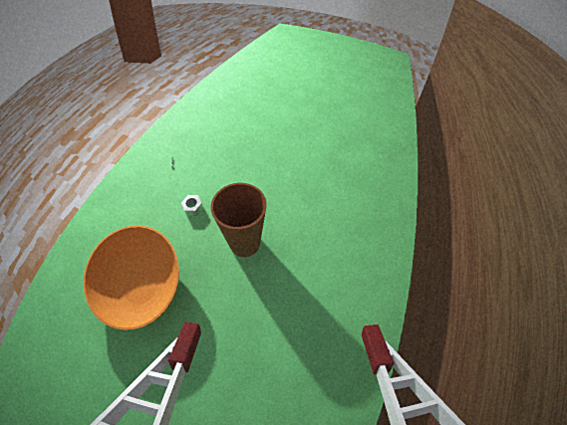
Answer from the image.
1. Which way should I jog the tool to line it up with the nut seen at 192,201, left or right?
left
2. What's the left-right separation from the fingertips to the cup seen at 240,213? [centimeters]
6.3 centimeters left
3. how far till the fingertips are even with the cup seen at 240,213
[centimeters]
26.3 centimeters
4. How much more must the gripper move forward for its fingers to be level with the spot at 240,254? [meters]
0.243 meters
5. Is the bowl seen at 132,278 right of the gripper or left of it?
left
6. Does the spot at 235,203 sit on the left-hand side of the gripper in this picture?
yes
